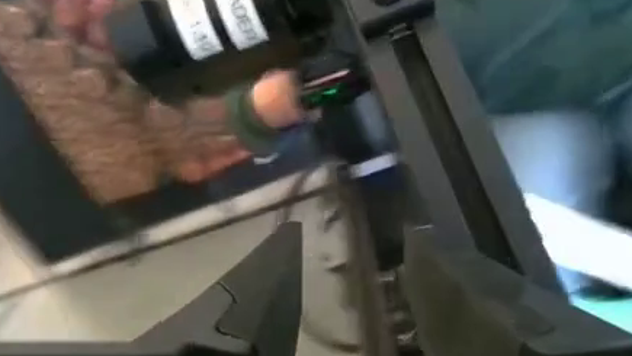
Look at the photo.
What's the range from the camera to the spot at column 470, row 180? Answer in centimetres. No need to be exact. 11 centimetres.
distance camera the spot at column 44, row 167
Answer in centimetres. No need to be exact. 216 centimetres.
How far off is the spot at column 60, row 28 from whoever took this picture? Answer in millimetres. 1732 millimetres.
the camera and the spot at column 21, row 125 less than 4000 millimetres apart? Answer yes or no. Yes.
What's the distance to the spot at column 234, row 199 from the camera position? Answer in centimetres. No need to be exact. 213 centimetres.
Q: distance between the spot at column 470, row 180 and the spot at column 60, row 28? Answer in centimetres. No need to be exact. 198 centimetres.
